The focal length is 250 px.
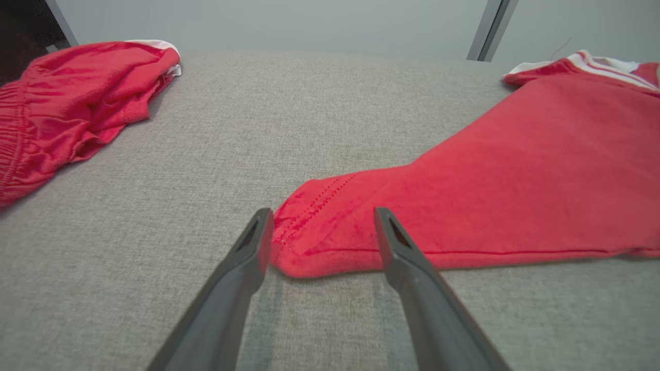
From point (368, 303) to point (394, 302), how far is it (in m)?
0.011

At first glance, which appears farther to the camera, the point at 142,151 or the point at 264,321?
the point at 142,151

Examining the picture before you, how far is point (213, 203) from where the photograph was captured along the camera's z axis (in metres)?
0.146

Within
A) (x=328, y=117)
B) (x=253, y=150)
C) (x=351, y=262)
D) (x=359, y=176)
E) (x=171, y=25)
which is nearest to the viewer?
(x=351, y=262)

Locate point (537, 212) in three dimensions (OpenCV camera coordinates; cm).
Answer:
(11.2, 0.8, 13.3)

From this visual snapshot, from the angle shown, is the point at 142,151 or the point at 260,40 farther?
the point at 260,40

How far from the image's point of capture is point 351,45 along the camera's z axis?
1.923ft

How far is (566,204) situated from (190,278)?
0.202 metres

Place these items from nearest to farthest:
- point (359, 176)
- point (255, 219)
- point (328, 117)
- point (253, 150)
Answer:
point (255, 219) < point (359, 176) < point (253, 150) < point (328, 117)

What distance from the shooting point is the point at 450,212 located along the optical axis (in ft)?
0.431

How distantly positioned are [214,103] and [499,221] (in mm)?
232

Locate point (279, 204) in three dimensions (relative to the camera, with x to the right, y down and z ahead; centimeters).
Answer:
(-2.9, 0.4, 14.5)

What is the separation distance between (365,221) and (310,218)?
0.028 m

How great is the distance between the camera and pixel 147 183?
15.5 centimetres

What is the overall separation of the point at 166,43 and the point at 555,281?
0.420 metres

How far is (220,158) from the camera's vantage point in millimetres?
170

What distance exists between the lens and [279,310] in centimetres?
11.1

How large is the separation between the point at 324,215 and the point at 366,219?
22 mm

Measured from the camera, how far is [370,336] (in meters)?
0.105

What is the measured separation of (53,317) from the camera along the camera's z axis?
107 millimetres

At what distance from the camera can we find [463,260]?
0.121 meters

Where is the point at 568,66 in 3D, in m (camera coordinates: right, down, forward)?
(0.215, -0.118, 0.214)

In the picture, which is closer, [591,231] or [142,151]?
[591,231]
